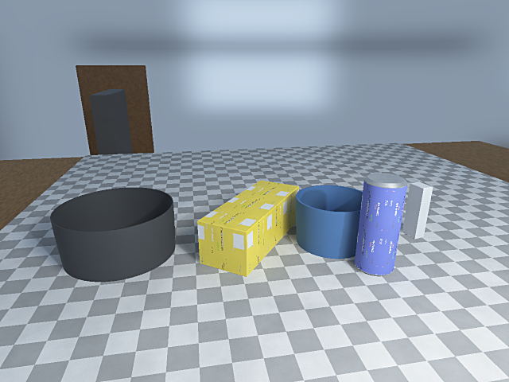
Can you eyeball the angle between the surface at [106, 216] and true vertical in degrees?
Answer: 2
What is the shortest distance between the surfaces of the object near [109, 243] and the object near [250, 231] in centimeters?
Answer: 4.8
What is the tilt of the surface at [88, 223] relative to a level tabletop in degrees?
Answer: 88
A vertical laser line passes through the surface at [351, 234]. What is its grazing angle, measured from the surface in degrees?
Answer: 3
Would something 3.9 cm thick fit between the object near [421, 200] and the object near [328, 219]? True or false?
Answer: True
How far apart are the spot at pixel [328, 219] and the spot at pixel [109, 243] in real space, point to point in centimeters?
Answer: 29.6
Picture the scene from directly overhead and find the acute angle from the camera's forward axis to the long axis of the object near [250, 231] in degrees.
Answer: 27
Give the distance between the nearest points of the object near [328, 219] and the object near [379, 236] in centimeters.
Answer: 0.5
